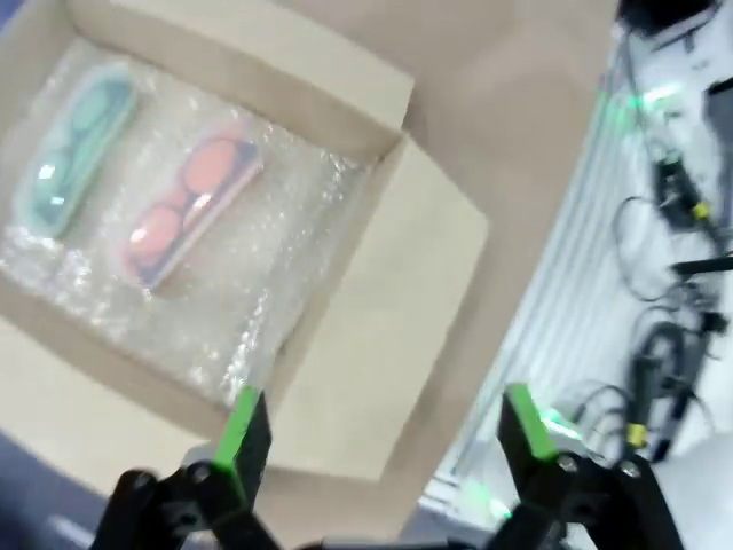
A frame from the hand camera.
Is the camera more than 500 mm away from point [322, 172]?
no

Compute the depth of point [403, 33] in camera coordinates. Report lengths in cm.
38.9 cm

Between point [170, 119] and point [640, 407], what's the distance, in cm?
79.2 cm

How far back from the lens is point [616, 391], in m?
0.612 m

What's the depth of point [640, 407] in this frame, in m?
0.584 m

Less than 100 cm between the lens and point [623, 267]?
yes

